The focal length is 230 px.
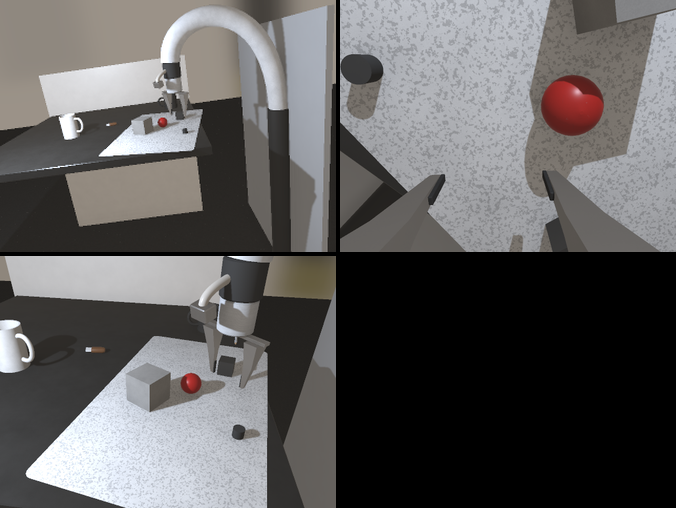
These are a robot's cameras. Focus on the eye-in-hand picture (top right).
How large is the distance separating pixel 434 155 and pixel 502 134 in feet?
0.198

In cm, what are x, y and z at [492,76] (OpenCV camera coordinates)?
(-1.2, -3.8, 17.3)

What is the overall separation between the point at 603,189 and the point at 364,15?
235 mm

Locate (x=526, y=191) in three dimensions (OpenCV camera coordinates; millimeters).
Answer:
(17, 59, 204)

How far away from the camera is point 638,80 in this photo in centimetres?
17.7

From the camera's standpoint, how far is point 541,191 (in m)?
0.204

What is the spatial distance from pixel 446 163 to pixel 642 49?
18.0 cm

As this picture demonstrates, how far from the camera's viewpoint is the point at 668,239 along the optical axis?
0.737 ft

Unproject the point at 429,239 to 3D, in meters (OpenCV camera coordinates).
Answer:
(-0.223, 0.321, 0.645)

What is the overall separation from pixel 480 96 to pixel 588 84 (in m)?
0.080

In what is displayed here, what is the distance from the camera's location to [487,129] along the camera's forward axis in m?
0.185

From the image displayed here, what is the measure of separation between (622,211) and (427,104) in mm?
201

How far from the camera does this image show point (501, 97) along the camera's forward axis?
0.178 meters

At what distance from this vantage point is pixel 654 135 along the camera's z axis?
0.629 ft

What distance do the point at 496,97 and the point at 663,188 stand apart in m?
0.175

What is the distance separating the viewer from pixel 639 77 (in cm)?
17.7

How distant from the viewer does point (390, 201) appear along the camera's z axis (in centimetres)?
55.1

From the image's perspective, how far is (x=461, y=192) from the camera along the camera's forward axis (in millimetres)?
202
